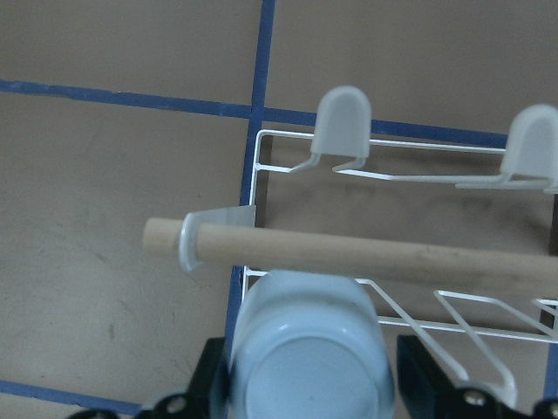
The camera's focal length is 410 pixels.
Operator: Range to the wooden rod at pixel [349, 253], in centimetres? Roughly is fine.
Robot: 13 cm
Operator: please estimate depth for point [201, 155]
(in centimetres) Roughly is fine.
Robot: 31 cm
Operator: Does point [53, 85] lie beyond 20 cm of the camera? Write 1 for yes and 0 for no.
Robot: 1
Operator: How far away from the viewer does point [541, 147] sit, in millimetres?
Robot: 137 mm
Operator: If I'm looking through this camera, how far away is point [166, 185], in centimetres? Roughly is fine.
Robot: 31 cm
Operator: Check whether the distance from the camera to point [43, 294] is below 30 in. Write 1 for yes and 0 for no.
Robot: 1
